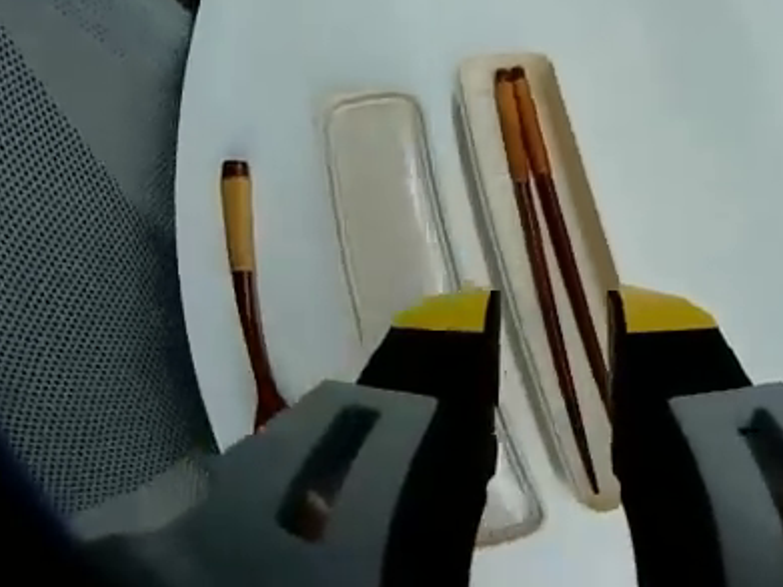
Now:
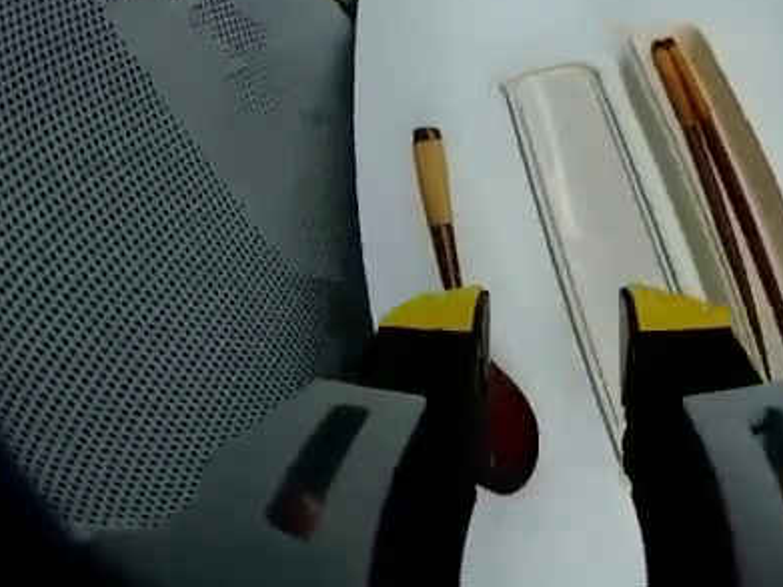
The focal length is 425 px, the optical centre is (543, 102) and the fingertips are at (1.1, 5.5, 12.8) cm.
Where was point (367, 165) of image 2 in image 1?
[183, 189]
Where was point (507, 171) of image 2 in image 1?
[315, 215]
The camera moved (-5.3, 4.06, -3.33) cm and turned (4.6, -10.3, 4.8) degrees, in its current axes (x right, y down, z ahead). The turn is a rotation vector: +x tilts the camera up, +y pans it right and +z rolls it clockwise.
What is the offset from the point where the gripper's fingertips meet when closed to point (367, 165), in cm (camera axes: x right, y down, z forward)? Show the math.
Same point in image 1: (183, 189)
Lens distortion: too large to triangulate
Depth ≈ 21.2 cm
Right of the camera ≈ -9.5 cm
Down from the camera ≈ 3.3 cm
Offset = (right, down, depth) - fingertips = (-9.5, 3.3, 21.2) - (1.1, 5.5, 12.8) = (-10.6, -2.2, 8.4) cm
Would closing now pinch that exact spot? no
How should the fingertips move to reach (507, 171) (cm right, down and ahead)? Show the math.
Same point in image 1: (315, 215)
Lens distortion: too large to triangulate
Depth ≈ 21.9 cm
Right of the camera = (x - centre x) * depth / focal length = (507 - 543) * 21.9 / 425 = -1.9 cm
Down from the camera = (y - centre y) * depth / focal length = (171 - 102) * 21.9 / 425 = 3.6 cm
Offset = (right, down, depth) - fingertips = (-1.9, 3.6, 21.9) - (1.1, 5.5, 12.8) = (-3.0, -1.9, 9.1) cm
Would closing now pinch that exact spot? no
